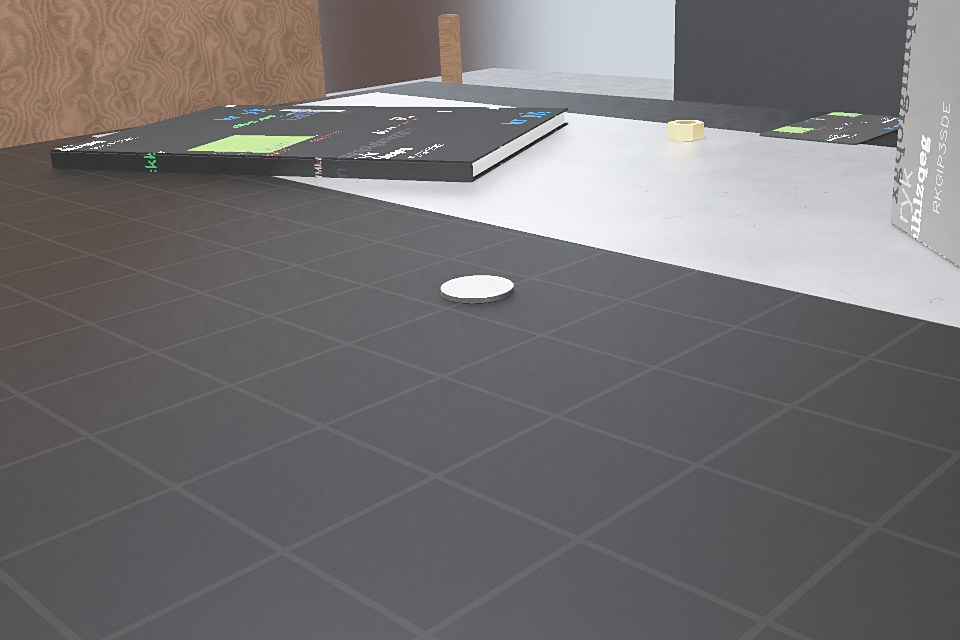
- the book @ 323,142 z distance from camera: 54.0 centimeters
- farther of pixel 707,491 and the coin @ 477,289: the coin @ 477,289
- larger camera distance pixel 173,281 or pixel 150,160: pixel 150,160
